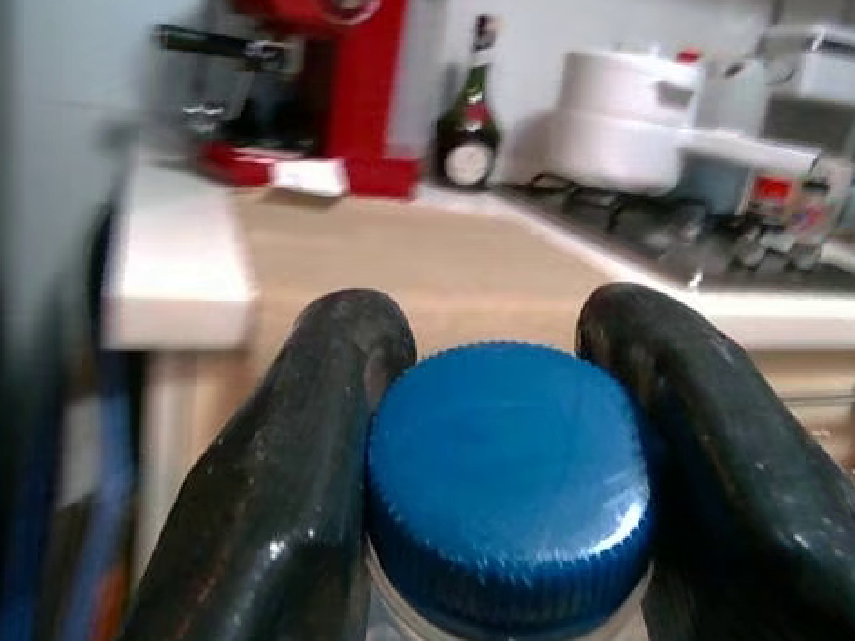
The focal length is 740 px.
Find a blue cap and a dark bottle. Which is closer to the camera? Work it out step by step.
Blue cap: pixel (511, 515), depth ≈ 6.5 cm
Dark bottle: pixel (468, 133), depth ≈ 98.3 cm
Compare the depths: 6.5 < 98.3
Closer: blue cap
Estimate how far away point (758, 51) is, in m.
1.238
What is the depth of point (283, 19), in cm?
75.9
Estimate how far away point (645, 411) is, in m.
0.077
